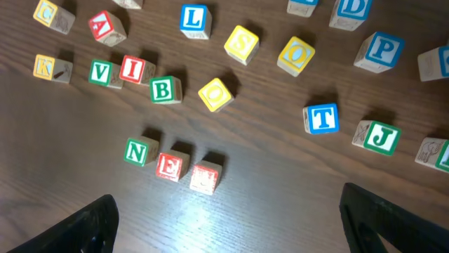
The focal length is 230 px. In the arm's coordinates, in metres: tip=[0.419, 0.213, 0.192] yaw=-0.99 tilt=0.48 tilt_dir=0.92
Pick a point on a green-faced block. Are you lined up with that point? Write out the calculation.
Green-faced block: at (384, 133)
Spot straight below the gripper: (249, 156)
Error right in the image ~ 0.140 m
Error up in the image ~ 0.030 m
Image right, in the arm's axes = (cos(yaw), sin(yaw)) = (cos(-0.99), sin(-0.99)) = (0.549, -0.836)
Image up, in the arm's axes = (-sin(yaw), cos(yaw)) = (0.836, 0.549)
Move = error right * image right + error up * image up = 0.140 * (0.549, -0.836) + 0.030 * (0.836, 0.549) = (0.102, -0.101) m
New position = tip + move = (0.419, 0.213) + (0.102, -0.101) = (0.521, 0.112) m
Length of the move = sqrt(0.102**2 + (-0.101)**2) = 0.144 m
Lined up (within 0.02 m)? 0.144 >= 0.02, so no
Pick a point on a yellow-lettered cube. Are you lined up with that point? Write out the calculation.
Yellow-lettered cube: at (297, 55)
Spot straight below the gripper: (249, 156)
Error right in the image ~ 0.054 m
Error up in the image ~ 0.114 m
Image right, in the arm's axes = (cos(yaw), sin(yaw)) = (cos(-0.99), sin(-0.99)) = (0.549, -0.836)
Image up, in the arm's axes = (-sin(yaw), cos(yaw)) = (0.836, 0.549)
Move = error right * image right + error up * image up = 0.054 * (0.549, -0.836) + 0.114 * (0.836, 0.549) = (0.125, 0.017) m
New position = tip + move = (0.419, 0.213) + (0.125, 0.017) = (0.544, 0.230) m
Length of the move = sqrt(0.125**2 + 0.017**2) = 0.126 m
Lined up (within 0.02 m)? 0.126 >= 0.02, so no
